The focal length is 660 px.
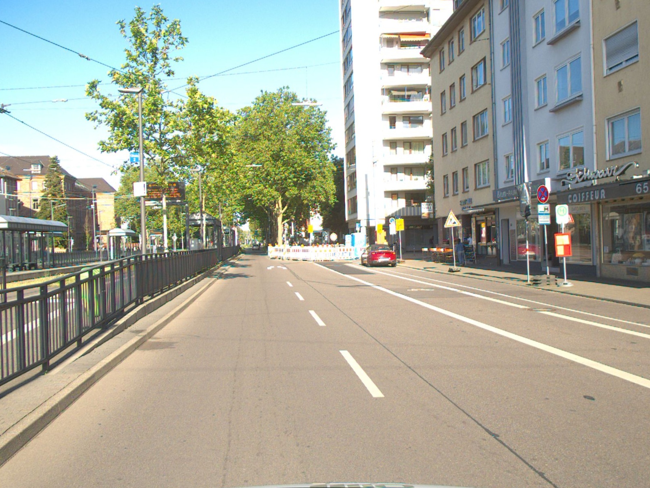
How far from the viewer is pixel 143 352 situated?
9.46m

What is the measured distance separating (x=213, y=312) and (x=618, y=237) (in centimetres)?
1602

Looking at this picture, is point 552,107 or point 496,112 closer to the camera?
point 552,107

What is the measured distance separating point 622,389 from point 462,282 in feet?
62.3

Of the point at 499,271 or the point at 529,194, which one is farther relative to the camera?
the point at 499,271

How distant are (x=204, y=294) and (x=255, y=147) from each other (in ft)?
194

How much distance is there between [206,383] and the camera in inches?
287

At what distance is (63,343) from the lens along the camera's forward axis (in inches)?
322

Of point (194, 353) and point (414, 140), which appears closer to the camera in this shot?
point (194, 353)

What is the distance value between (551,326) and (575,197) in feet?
40.9

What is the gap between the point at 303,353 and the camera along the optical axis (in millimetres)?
9356

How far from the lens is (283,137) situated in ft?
253

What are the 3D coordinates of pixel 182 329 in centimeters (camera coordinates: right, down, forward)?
(-264, 151, 1215)

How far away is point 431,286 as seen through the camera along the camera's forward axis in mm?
24054

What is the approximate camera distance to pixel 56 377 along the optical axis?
7.16 meters

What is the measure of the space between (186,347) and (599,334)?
692cm

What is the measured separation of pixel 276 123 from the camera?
76.2 metres

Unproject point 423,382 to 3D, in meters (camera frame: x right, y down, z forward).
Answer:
(1.12, 1.49, 7.44)

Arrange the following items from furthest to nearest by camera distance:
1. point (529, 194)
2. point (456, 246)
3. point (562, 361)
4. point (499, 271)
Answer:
point (456, 246) > point (499, 271) > point (529, 194) > point (562, 361)

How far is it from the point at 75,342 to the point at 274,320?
5475 millimetres

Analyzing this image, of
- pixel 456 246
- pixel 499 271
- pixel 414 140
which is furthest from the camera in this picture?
pixel 414 140

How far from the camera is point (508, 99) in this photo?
1316 inches

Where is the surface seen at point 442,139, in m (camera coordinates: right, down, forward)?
(8.14, -6.92, 45.45)
